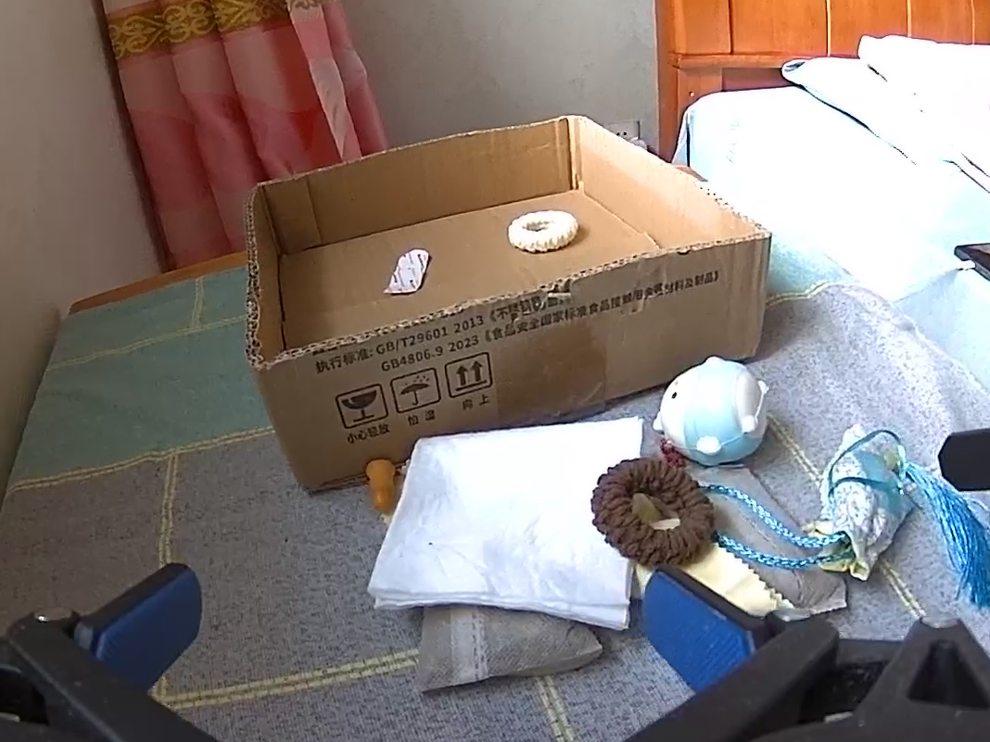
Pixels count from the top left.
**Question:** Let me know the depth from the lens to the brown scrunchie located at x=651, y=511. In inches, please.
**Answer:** Approximately 9.7 inches.

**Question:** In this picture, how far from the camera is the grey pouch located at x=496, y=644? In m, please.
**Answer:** Approximately 0.229 metres.

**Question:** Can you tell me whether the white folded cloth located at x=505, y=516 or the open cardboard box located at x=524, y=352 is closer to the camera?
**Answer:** The white folded cloth.

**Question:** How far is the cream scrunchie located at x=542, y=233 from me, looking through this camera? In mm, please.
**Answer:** Approximately 434 millimetres.

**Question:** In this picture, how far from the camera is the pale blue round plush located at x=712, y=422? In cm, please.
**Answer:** Approximately 27.3 centimetres.

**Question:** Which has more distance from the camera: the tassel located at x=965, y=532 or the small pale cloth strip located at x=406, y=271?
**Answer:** The small pale cloth strip.

